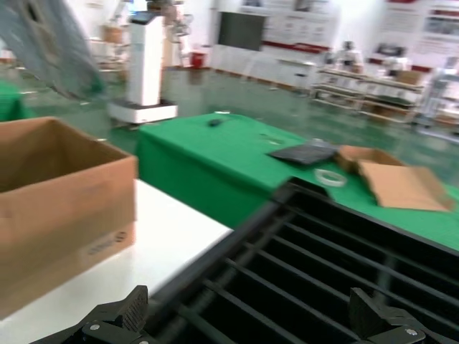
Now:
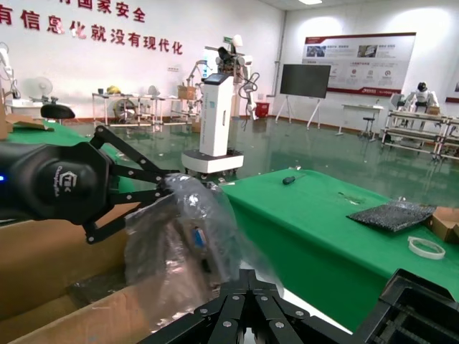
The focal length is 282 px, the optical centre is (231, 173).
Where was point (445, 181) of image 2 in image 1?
[361, 135]
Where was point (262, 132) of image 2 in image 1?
[197, 84]
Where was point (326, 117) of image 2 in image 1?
[262, 72]
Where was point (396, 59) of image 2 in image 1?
[328, 16]
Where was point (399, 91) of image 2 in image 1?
[328, 48]
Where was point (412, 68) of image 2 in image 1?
[342, 26]
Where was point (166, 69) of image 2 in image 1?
[85, 4]
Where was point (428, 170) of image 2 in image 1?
[349, 125]
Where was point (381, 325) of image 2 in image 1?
[268, 219]
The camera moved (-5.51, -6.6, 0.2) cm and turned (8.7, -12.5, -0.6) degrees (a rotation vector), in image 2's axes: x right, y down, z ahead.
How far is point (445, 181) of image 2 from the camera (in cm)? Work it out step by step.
Match in image 1: (361, 135)
Lens distortion: small
Corrected for the turn = (361, 135) rotated by (-8.7, 12.5, 0.6) degrees = (444, 178)
Shift in y = 178 - 181 = -3 px, too small to triangulate
Depth by eye: about 408.3 cm
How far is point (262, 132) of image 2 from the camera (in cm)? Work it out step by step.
Match in image 1: (197, 84)
Lens distortion: small
Corrected for the turn = (197, 84) rotated by (-8.7, 12.5, 0.6) degrees = (260, 130)
Shift in x = 260 - 262 = -2 px, too small to triangulate
Depth by eye: about 621.5 cm
